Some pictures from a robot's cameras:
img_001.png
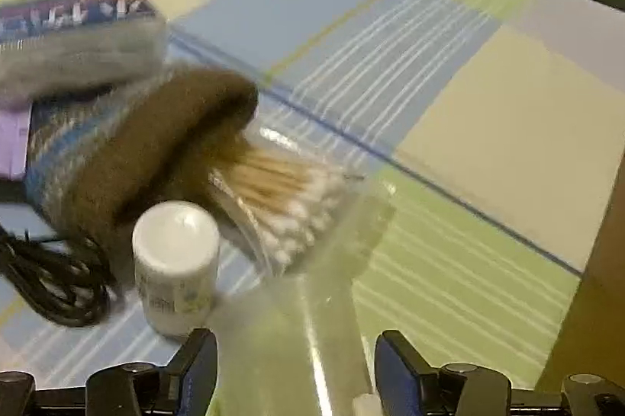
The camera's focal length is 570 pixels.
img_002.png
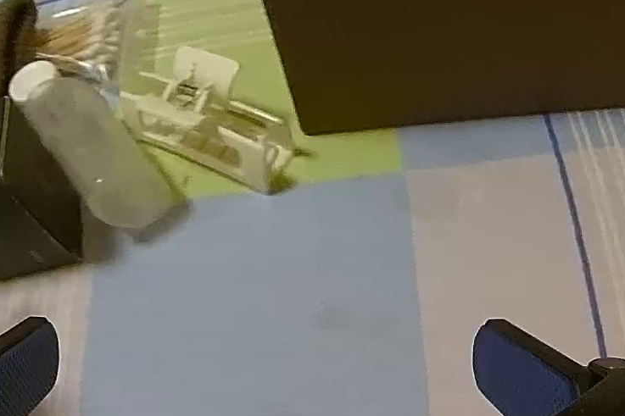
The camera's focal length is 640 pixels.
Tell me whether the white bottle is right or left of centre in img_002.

left

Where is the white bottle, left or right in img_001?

left

